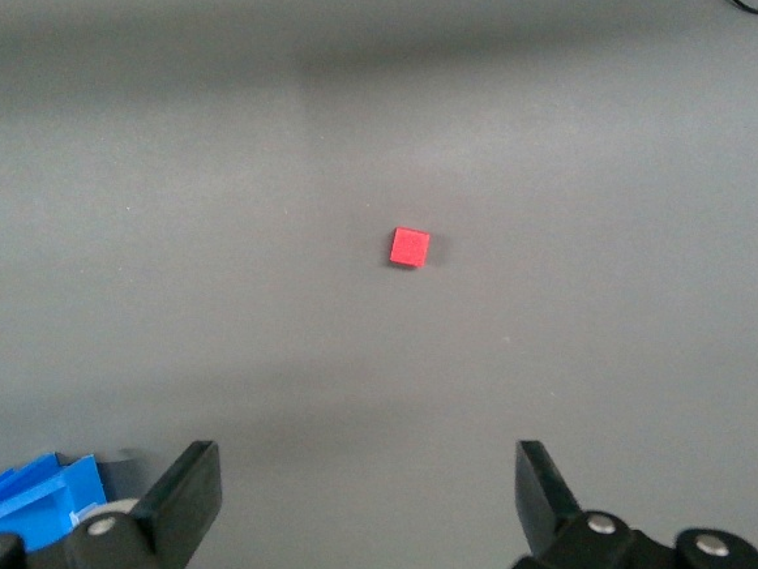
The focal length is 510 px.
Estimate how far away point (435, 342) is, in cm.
58.2
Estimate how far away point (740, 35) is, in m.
0.538
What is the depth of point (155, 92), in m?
0.547
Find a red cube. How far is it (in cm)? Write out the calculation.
Pixel: (409, 252)
Endpoints: (392, 243), (427, 251)
Size in the image = √((427 - 392)² + (251 - 243)²) = 36 px
True size ≈ 3.8 cm
Distance = focal length · true size / size in the image = 510 · 3.8 / 36 = 53.8 cm
